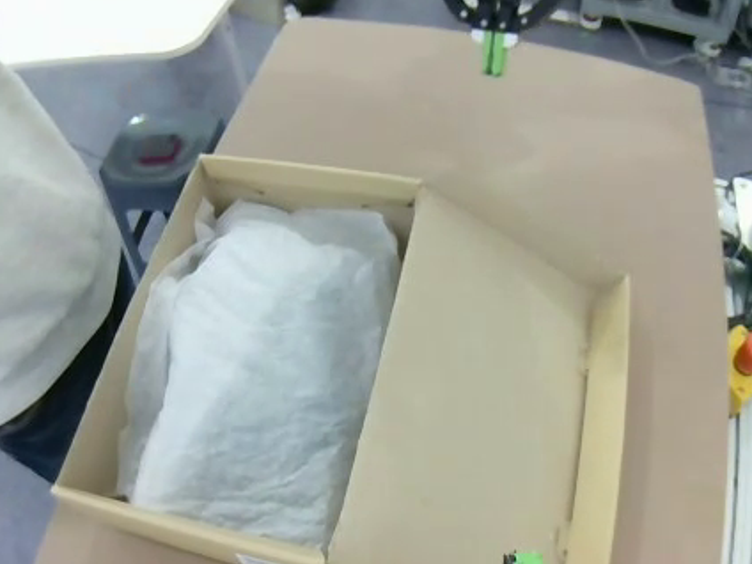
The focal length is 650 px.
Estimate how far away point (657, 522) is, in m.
0.50
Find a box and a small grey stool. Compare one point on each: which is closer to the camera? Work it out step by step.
Box: pixel (490, 444), depth ≈ 48.1 cm
Small grey stool: pixel (151, 156), depth ≈ 143.1 cm
Compare the depths: 48.1 < 143.1
Answer: box
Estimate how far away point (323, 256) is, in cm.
55.0
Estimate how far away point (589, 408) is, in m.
0.54
